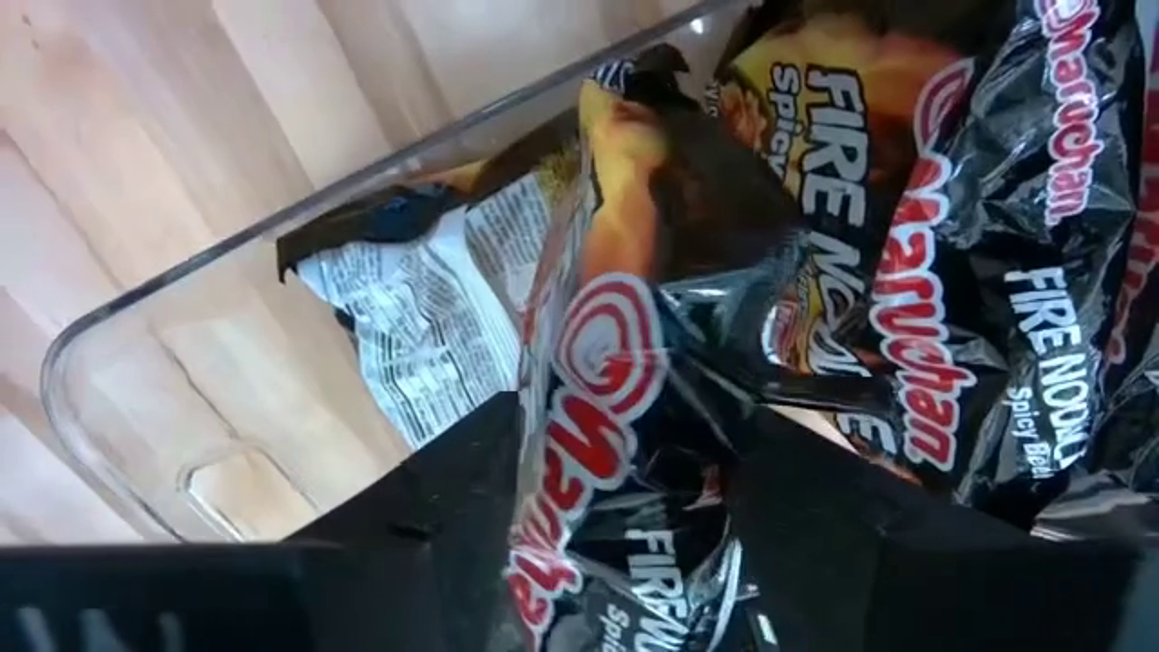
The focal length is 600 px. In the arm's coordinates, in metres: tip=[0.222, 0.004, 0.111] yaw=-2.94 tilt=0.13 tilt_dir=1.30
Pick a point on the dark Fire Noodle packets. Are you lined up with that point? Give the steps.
Dark Fire Noodle packets: at (906, 310)
Where the gripper would land: (631, 425)
Error right in the image ≈ 0.058 m
Error up in the image ≈ 0.013 m
Image right, in the arm's axes = (cos(yaw), sin(yaw)) = (cos(-2.94), sin(-2.94)) = (-0.980, -0.200)
Image up, in the arm's axes = (-sin(yaw), cos(yaw)) = (0.200, -0.980)
Move = error right × image right + error up × image up = 0.058 × (-0.980, -0.200) + 0.013 × (0.200, -0.980) = (-0.054, -0.024) m
Goal = tip + move = (0.222, 0.004) + (-0.054, -0.024) = (0.168, -0.020) m
Distance to move = √((-0.054)² + (-0.024)²) = 0.059 m
Lined up (within 0.02 m)? 0.059 ≥ 0.02, so no
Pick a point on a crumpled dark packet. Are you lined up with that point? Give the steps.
Crumpled dark packet: at (616, 435)
Where the gripper would land: (631, 425)
Error right in the image ≈ -0.003 m
Error up in the image ≈ 0.011 m
Image right, in the arm's axes = (cos(yaw), sin(yaw)) = (cos(-2.94), sin(-2.94)) = (-0.980, -0.200)
Image up, in the arm's axes = (-sin(yaw), cos(yaw)) = (0.200, -0.980)
Move = error right × image right + error up × image up = -0.003 × (-0.980, -0.200) + 0.011 × (0.200, -0.980) = (0.005, -0.010) m
Goal = tip + move = (0.222, 0.004) + (0.005, -0.010) = (0.227, -0.006) m
Distance to move = √(0.005² + (-0.010)²) = 0.011 m
Lined up (within 0.02 m)? 0.011 < 0.02, so yes
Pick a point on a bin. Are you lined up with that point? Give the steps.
Bin: at (109, 435)
Where the gripper would land: (631, 425)
Error right in the image ≈ -0.226 m
Error up in the image ≈ -0.103 m
Image right, in the arm's axes = (cos(yaw), sin(yaw)) = (cos(-2.94), sin(-2.94)) = (-0.980, -0.200)
Image up, in the arm's axes = (-sin(yaw), cos(yaw)) = (0.200, -0.980)
Move = error right × image right + error up × image up = -0.226 × (-0.980, -0.200) + (-0.103) × (0.200, -0.980) = (0.201, 0.146) m
Goal = tip + move = (0.222, 0.004) + (0.201, 0.146) = (0.423, 0.150) m
Distance to move = √(0.201² + 0.146²) = 0.248 m
Lined up (within 0.02 m)? 0.248 ≥ 0.02, so no
